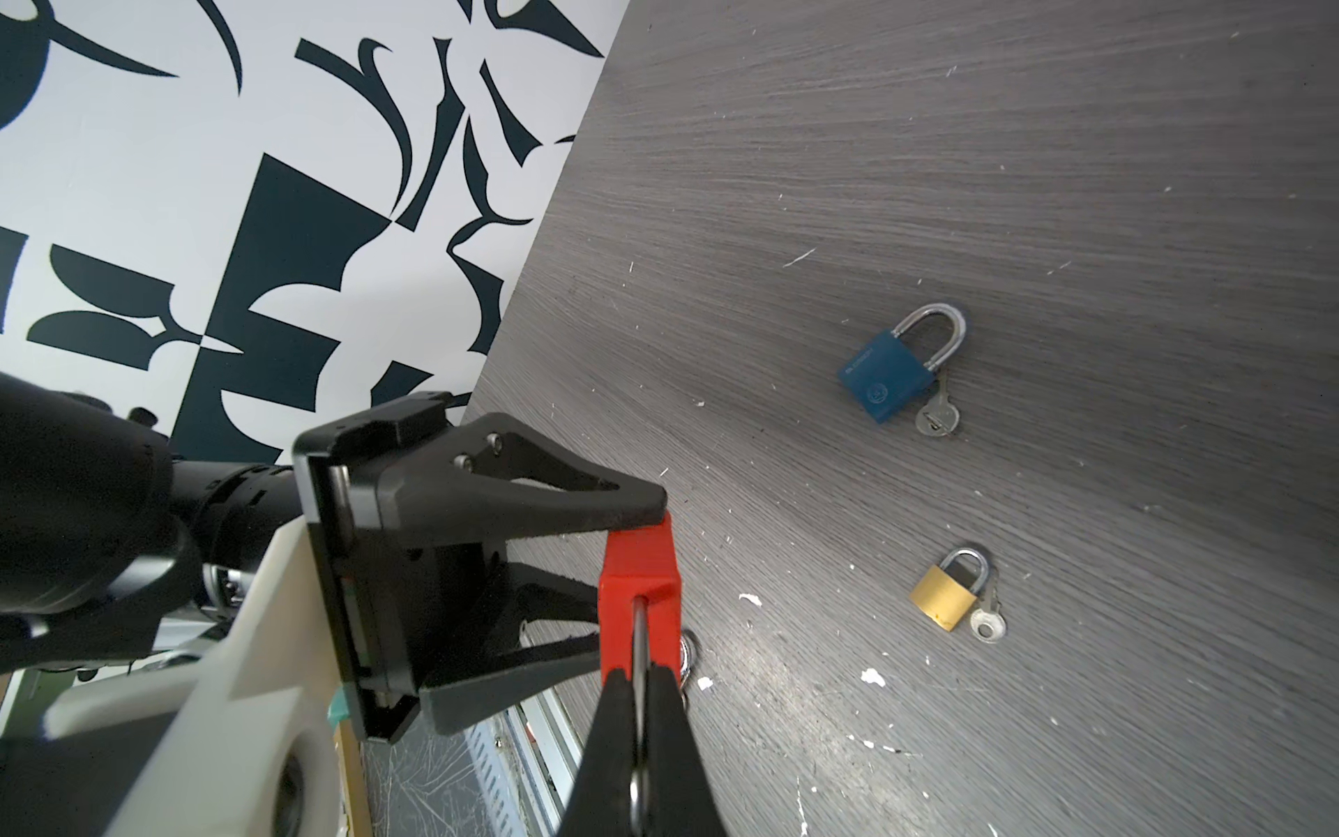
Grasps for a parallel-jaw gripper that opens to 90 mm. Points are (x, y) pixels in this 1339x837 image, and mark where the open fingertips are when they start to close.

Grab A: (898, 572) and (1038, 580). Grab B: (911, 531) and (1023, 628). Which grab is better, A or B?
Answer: B

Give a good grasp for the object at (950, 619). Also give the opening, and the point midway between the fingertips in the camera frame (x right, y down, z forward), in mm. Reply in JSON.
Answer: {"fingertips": [[911, 548], [1004, 621]], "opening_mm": 43, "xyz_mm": [145, 69, 216]}

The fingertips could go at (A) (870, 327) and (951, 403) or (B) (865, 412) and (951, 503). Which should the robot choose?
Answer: A

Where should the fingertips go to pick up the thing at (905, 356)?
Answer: [[875, 325], [951, 400]]

